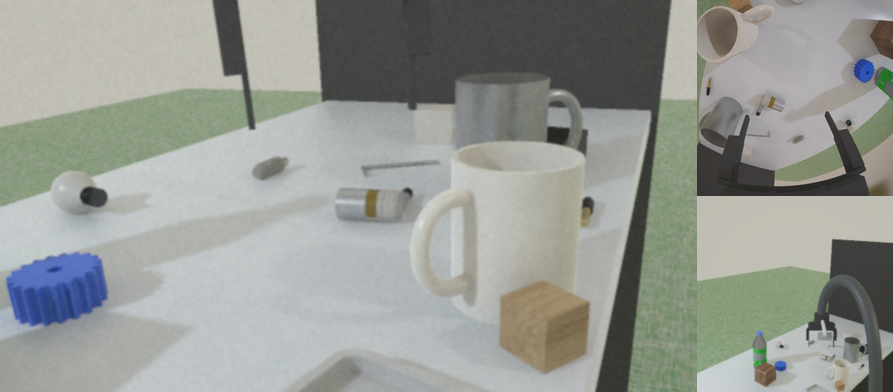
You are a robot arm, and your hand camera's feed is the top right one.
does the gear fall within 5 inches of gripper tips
No
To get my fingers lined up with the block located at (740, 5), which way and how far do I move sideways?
2.8 inches left
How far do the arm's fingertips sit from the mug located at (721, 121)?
5.3 inches
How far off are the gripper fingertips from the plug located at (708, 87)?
8.2 inches
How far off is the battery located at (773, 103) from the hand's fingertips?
3.1 inches
